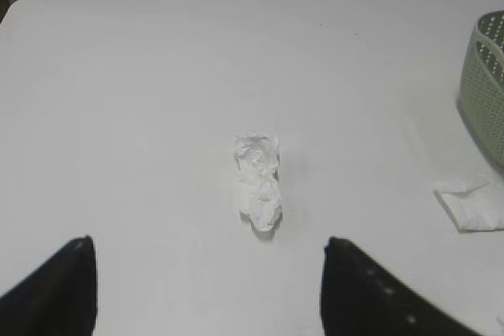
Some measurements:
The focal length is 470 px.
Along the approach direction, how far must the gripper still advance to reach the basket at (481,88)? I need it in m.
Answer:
0.332 meters
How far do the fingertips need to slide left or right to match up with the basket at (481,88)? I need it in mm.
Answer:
256 millimeters right
